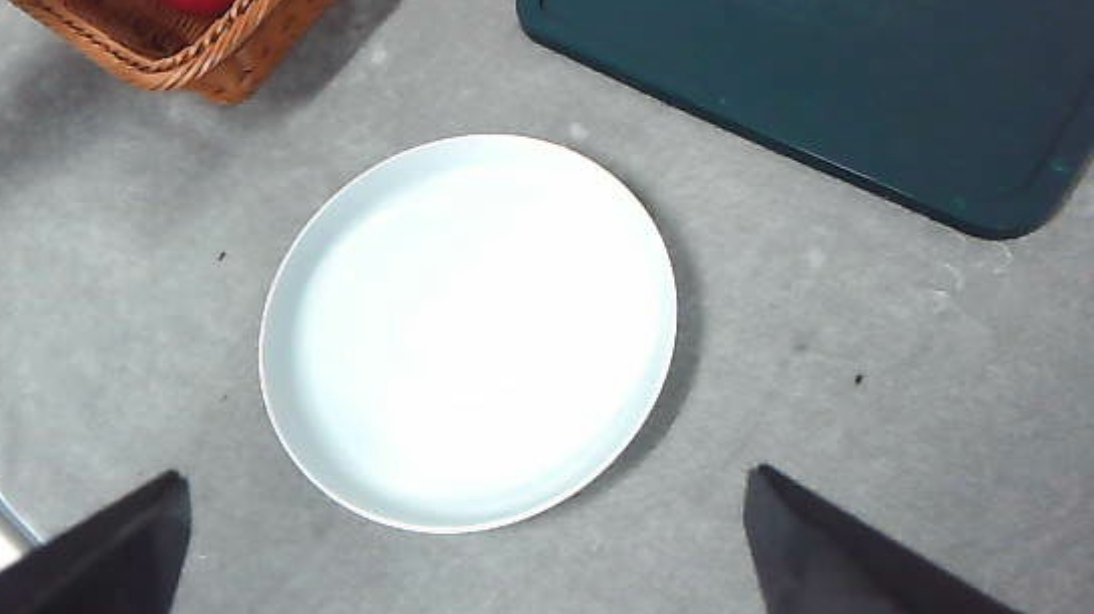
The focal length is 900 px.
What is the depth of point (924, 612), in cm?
8.3
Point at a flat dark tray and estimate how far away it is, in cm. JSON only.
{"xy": [824, 13], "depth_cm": 43.0}
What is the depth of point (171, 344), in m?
0.447
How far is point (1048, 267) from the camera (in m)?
0.358
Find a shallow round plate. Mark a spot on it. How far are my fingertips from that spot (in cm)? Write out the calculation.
Where the fingertips would meet: at (474, 497), depth: about 12.3 cm
Shallow round plate: at (468, 334), depth: about 40.3 cm
Ahead = object depth - fingertip depth = 40.3 - 12.3 = 28.0 cm
Right of the fingertips: about 0.0 cm
Down from the fingertips: about -0.6 cm
Straight-line distance = sqrt(ahead^2 + right^2 + down^2) = sqrt(28.0^2 + 0.0^2 + (-0.6)^2) = 28.0 cm
